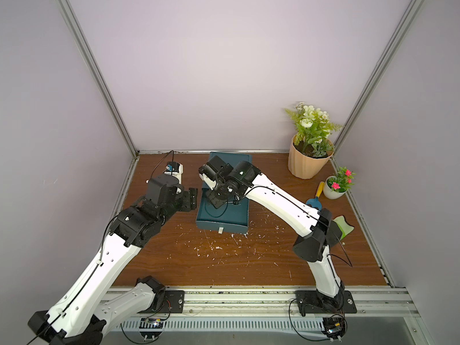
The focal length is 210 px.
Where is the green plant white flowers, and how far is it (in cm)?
(314, 126), 91.4 cm
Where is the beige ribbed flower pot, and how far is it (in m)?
(302, 166), 1.020 m
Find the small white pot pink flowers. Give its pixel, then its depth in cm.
(334, 188), 93.2 cm
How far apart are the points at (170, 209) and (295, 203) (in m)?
0.314
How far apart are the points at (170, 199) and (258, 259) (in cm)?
52.9
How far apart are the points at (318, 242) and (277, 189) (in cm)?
14.7
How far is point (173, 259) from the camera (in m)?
0.854
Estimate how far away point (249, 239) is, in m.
0.903
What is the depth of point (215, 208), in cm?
68.3
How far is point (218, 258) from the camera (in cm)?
85.2
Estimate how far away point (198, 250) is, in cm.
87.5
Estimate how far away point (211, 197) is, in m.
0.685
